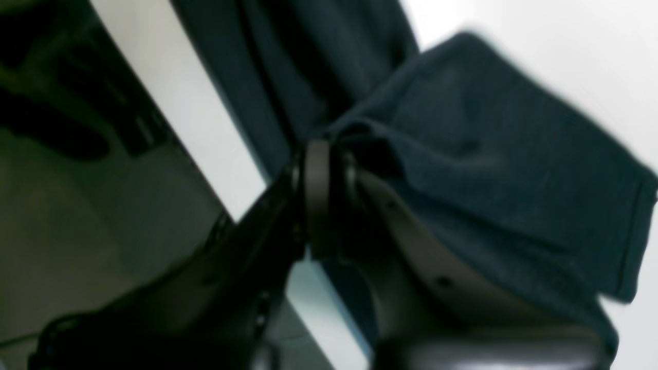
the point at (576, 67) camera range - 8 in
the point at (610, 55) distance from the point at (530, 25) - 3 in
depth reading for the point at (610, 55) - 8 in
